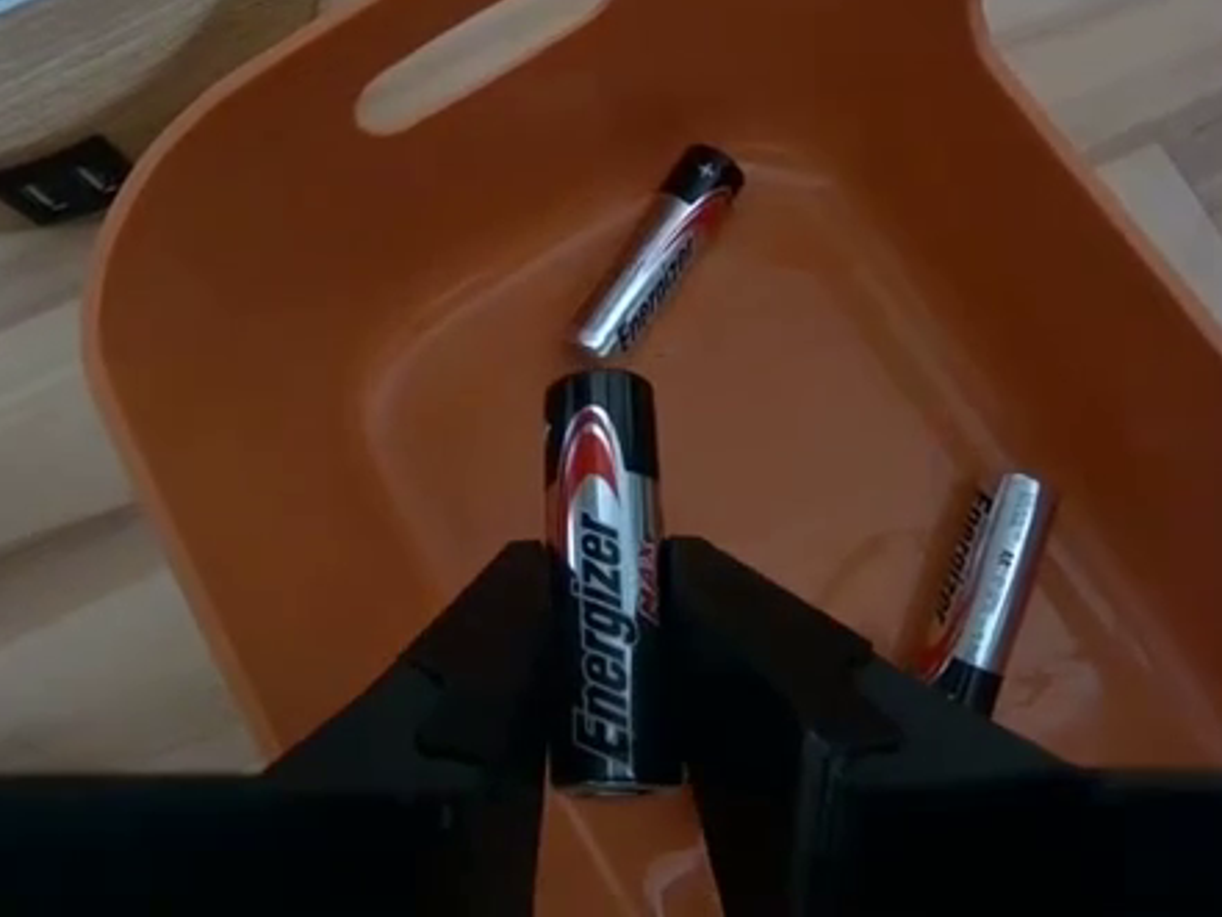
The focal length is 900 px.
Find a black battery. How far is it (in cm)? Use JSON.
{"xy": [611, 746], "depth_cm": 9.2}
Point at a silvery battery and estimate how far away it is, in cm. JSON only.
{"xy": [705, 184], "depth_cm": 17.9}
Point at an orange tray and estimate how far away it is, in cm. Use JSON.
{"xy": [932, 331], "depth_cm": 17.9}
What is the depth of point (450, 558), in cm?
18.2
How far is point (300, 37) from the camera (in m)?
0.123
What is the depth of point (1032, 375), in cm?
16.5
